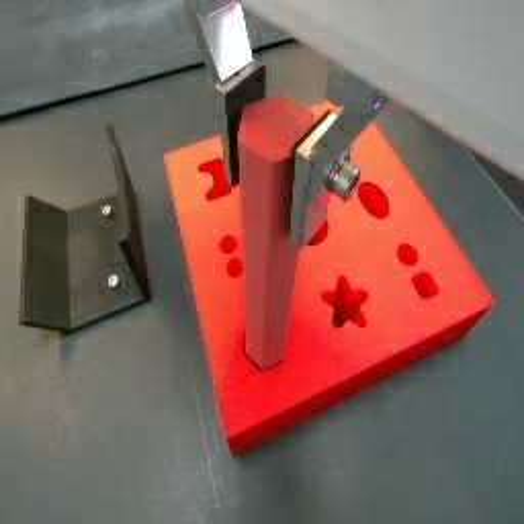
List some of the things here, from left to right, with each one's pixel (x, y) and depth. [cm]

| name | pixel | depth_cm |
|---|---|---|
| black metal bracket | [86, 265] | 32.5 |
| red shape sorter block | [383, 285] | 26.2 |

